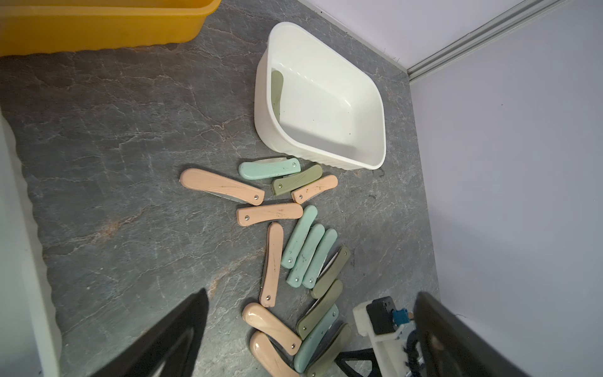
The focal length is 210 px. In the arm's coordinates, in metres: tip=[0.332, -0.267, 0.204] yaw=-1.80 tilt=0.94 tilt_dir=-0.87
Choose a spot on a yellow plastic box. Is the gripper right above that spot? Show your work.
Yellow plastic box: pixel (174, 17)
Going straight down, the gripper lands at: (198, 267)
Gap right in the image ≈ -0.059 m
Gap up in the image ≈ 0.216 m
Image right, in the arm's axes = (cos(yaw), sin(yaw)) = (cos(-1.80), sin(-1.80)) = (-0.227, -0.974)
Image up, in the arm's axes = (-sin(yaw), cos(yaw)) = (0.974, -0.227)
Move = gap right × image right + gap up × image up = -0.059 × (-0.227, -0.974) + 0.216 × (0.974, -0.227) = (0.224, 0.008) m
Goal = tip + move = (0.332, -0.267) + (0.224, 0.008) = (0.556, -0.259) m
Length of the move = √(0.224² + 0.008²) = 0.224 m
Lined up (within 0.02 m)? 0.224 ≥ 0.02, so no
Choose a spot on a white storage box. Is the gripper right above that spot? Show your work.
White storage box: pixel (329, 130)
Going straight down, the gripper lands at: (198, 267)
Gap right in the image ≈ 0.204 m
Gap up in the image ≈ 0.214 m
Image right, in the arm's axes = (cos(yaw), sin(yaw)) = (cos(-1.80), sin(-1.80)) = (-0.227, -0.974)
Image up, in the arm's axes = (-sin(yaw), cos(yaw)) = (0.974, -0.227)
Move = gap right × image right + gap up × image up = 0.204 × (-0.227, -0.974) + 0.214 × (0.974, -0.227) = (0.162, -0.247) m
Goal = tip + move = (0.332, -0.267) + (0.162, -0.247) = (0.494, -0.514) m
Length of the move = √(0.162² + (-0.247)²) = 0.295 m
Lined up (within 0.02 m)? 0.295 ≥ 0.02, so no
